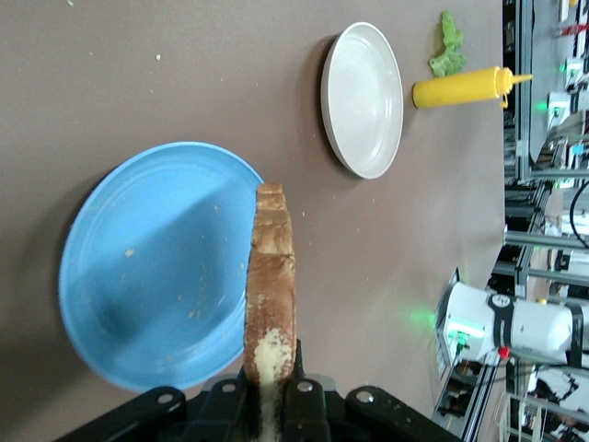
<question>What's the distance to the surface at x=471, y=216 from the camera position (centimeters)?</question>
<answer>Around 106.1 centimeters.</answer>
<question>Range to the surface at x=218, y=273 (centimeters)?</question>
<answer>Estimated at 33.6 centimeters.</answer>
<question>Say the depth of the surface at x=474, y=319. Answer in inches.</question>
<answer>Its depth is about 33.9 inches.</answer>
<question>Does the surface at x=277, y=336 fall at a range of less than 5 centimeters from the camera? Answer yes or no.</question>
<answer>No</answer>
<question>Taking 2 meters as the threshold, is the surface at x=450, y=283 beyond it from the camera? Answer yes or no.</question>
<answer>No</answer>
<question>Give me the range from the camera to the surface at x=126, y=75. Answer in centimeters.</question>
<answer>It's roughly 26.5 centimeters from the lens.</answer>
